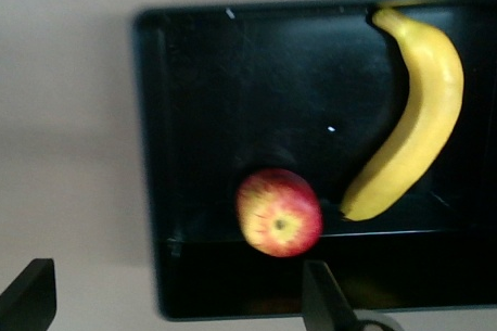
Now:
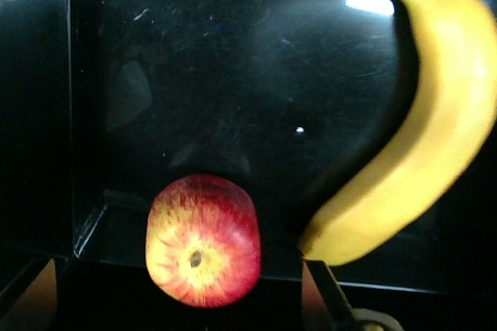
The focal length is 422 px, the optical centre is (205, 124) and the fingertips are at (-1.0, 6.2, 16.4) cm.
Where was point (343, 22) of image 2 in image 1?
[353, 53]
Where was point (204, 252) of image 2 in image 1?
[284, 219]
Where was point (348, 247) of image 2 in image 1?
[376, 205]
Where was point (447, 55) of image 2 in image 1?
[426, 70]
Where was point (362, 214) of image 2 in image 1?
[383, 181]
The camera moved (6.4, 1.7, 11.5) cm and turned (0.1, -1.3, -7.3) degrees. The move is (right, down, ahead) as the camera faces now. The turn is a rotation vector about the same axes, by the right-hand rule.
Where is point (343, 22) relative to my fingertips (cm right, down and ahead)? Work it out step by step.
Same point in image 1: (353, 53)
Lens distortion: small
Corrected for the turn = (353, 53) rotated by (-0.1, 1.3, 7.3) degrees = (372, 73)
Parallax in y = 73 - 22 = 51 px
Pixels from centre = 73 - 124 = -51 px
Depth = (focal length * move down - pixels from centre * move ahead) / parallax = (422 * 1.7 - (-51) * 11.5) / 51 = (717.4 - (-586.5)) / 51 = 1303.9 / 51 = 25.6 cm
Right of the camera = (x - centre x) * depth / focal length = (343 - 205) * 25.6 / 422 = 8.4 cm
Down from the camera = (y - centre y) * depth / focal length = (22 - 124) * 25.6 / 422 = -6.2 cm
From the fingertips = (right, down, depth) - fingertips = (8.4, -6.2, 25.6) - (-1.0, 6.2, 16.4) = (9.4, -12.4, 9.2) cm
Between the fingers? no
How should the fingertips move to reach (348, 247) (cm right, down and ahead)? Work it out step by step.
Same point in image 1: (376, 205)
Lens distortion: small, but the parallax is too slight for a reliable depth
Estimated depth: about 25.3 cm
Right of the camera: about 8.7 cm
Down from the camera: about 7.5 cm
From the fingertips = (right, down, depth) - fingertips = (8.7, 7.5, 25.3) - (-1.0, 6.2, 16.4) = (9.7, 1.3, 8.9) cm
Between the fingers? no
